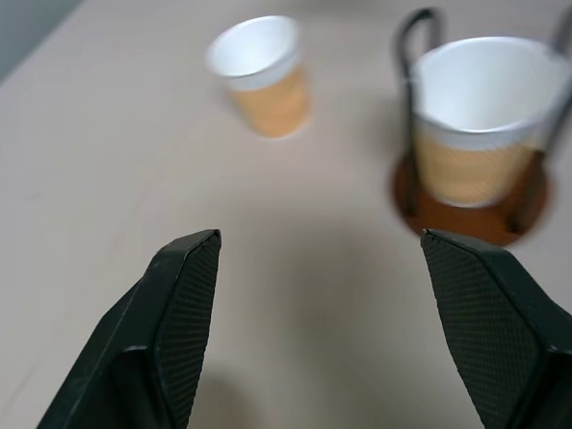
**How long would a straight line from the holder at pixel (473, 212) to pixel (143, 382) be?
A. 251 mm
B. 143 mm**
A

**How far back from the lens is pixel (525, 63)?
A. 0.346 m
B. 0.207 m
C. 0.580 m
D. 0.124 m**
B

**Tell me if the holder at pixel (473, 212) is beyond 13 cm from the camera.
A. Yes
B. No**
A

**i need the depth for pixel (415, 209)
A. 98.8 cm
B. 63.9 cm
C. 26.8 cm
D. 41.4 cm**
C

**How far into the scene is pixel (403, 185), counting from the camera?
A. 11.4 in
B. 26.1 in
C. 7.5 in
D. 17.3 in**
A

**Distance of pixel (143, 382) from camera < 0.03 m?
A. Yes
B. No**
B

